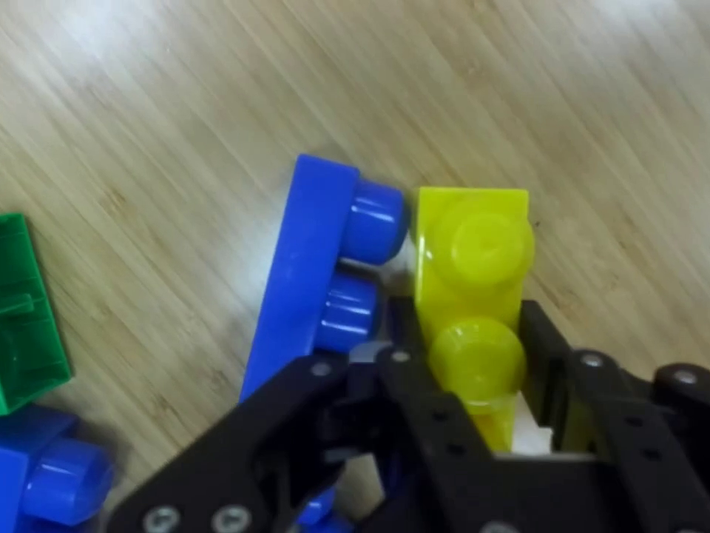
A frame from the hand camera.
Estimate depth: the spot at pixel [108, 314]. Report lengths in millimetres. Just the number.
200

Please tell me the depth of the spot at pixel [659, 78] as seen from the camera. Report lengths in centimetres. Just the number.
18.2

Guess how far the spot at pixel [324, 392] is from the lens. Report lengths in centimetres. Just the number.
11.2

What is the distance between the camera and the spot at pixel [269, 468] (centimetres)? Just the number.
9.4

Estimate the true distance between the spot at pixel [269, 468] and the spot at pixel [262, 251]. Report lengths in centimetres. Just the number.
10.9

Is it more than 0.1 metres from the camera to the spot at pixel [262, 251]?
yes

